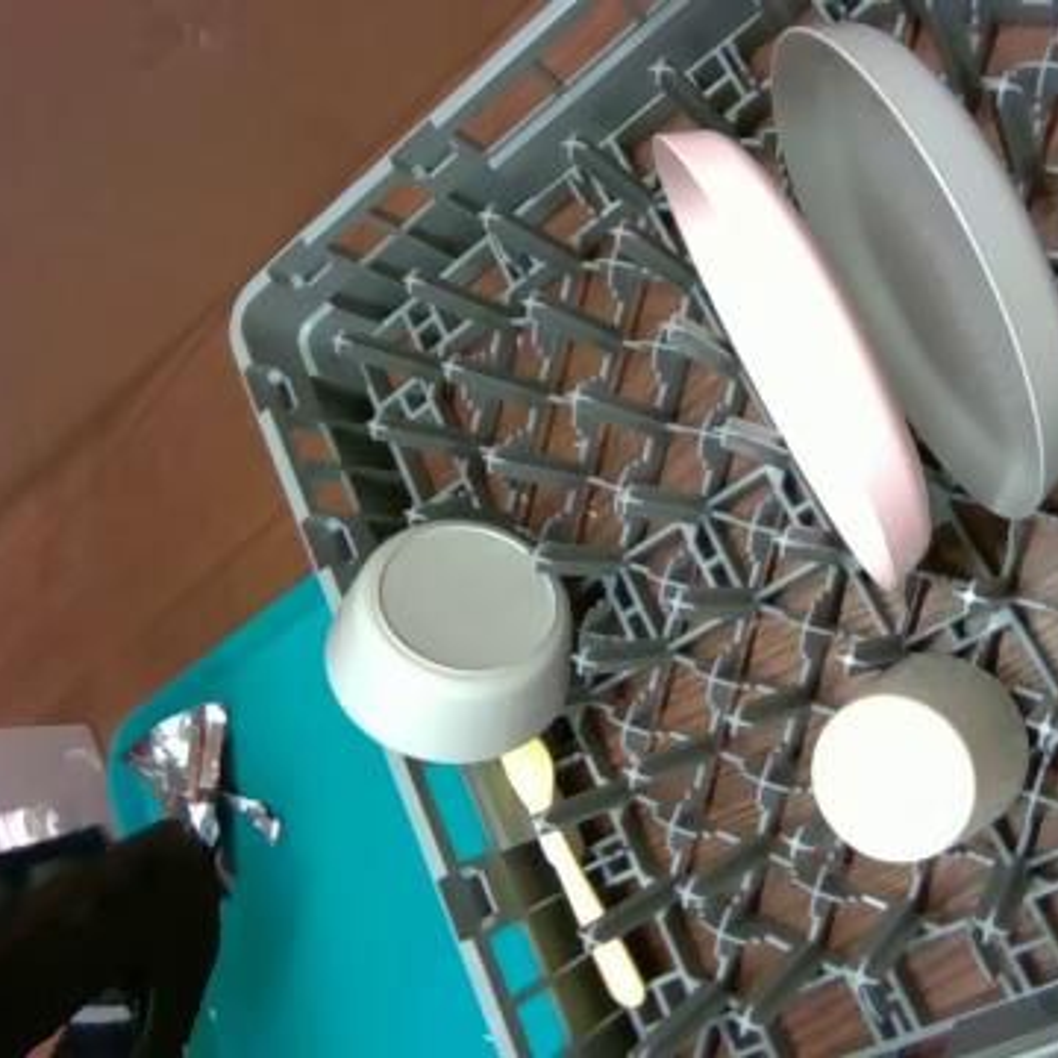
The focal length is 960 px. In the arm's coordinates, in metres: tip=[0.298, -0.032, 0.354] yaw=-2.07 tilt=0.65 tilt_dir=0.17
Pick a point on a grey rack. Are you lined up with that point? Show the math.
Grey rack: pixel (498, 380)
Where the gripper would land if it went straight down: (1010, 655)
Offset right in the picture: about -0.257 m
Offset up in the picture: about 0.139 m
Picture right, in the arm's axes = (cos(yaw), sin(yaw)) = (cos(-2.07), sin(-2.07)) = (-0.479, -0.878)
Picture up, in the arm's axes = (-sin(yaw), cos(yaw)) = (0.878, -0.479)
Move = offset right * picture right + offset up * picture up = -0.257 * (-0.479, -0.878) + 0.139 * (0.878, -0.479) = (0.245, 0.159) m
Goal = tip + move = (0.298, -0.032) + (0.245, 0.159) = (0.543, 0.127) m
Length of the move = sqrt(0.245^2 + 0.159^2) = 0.292 m
Lined up (within 0.02 m)? 0.292 >= 0.02, so no
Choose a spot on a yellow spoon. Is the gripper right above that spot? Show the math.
Yellow spoon: pixel (530, 762)
Where the gripper would land if it went straight down: (1010, 655)
Offset right in the picture: about -0.222 m
Offset up in the picture: about -0.058 m
Picture right, in the arm's axes = (cos(yaw), sin(yaw)) = (cos(-2.07), sin(-2.07)) = (-0.479, -0.878)
Picture up, in the arm's axes = (-sin(yaw), cos(yaw)) = (0.878, -0.479)
Move = offset right * picture right + offset up * picture up = -0.222 * (-0.479, -0.878) + (-0.058) * (0.878, -0.479) = (0.055, 0.223) m
Goal = tip + move = (0.298, -0.032) + (0.055, 0.223) = (0.353, 0.191) m
Length of the move = sqrt(0.055^2 + 0.223^2) = 0.230 m
Lined up (within 0.02 m)? 0.230 >= 0.02, so no
